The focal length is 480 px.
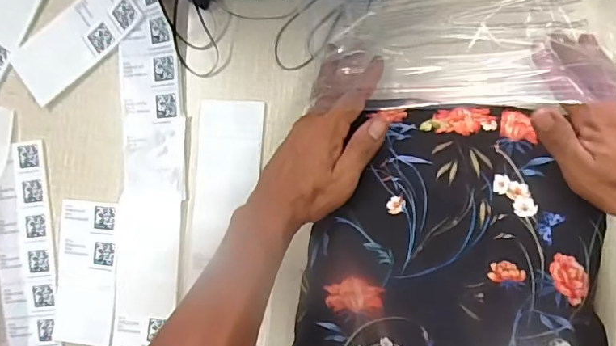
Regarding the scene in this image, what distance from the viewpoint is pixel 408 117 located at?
0.416 meters

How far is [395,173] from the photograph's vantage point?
1.299 ft

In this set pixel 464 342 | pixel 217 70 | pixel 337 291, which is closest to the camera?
pixel 464 342

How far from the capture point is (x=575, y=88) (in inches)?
14.43

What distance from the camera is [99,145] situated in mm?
550

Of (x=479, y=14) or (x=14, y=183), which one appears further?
(x=14, y=183)

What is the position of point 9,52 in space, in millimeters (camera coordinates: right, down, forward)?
(-315, -126, 579)

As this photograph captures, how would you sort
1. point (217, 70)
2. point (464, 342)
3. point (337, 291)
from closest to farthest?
point (464, 342)
point (337, 291)
point (217, 70)

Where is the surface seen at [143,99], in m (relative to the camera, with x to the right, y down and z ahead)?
(-0.164, -0.072, 0.530)

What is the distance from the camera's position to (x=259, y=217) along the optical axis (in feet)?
1.260

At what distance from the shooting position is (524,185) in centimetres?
37.1

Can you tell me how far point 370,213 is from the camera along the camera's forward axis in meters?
0.398

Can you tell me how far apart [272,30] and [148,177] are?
0.195 m

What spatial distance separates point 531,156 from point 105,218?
1.389 ft

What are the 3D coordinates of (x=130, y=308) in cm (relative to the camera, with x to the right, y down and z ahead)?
(-18.0, 14.2, 51.5)

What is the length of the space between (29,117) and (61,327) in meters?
0.227

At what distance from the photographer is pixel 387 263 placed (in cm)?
39.0

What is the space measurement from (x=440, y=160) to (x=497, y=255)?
91mm

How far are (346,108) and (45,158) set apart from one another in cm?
34.8

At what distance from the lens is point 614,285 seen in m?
0.403

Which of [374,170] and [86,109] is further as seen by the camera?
[86,109]

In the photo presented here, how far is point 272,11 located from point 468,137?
0.238 m

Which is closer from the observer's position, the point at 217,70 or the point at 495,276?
the point at 495,276
